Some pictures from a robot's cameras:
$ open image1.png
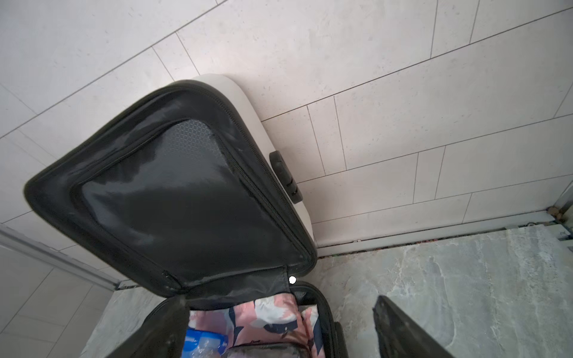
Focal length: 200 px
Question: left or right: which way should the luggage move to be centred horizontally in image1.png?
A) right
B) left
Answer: A) right

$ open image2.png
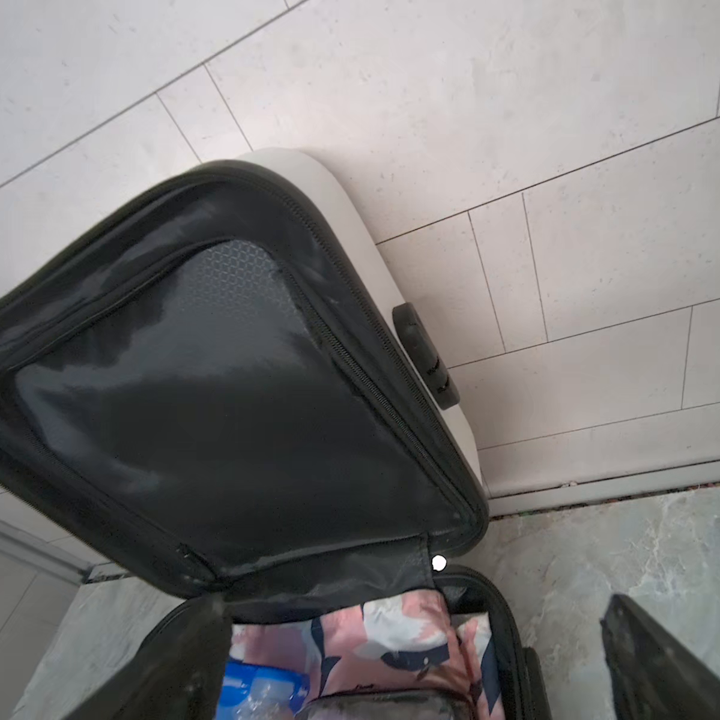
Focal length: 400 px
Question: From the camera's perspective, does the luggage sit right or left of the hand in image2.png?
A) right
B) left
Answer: B) left

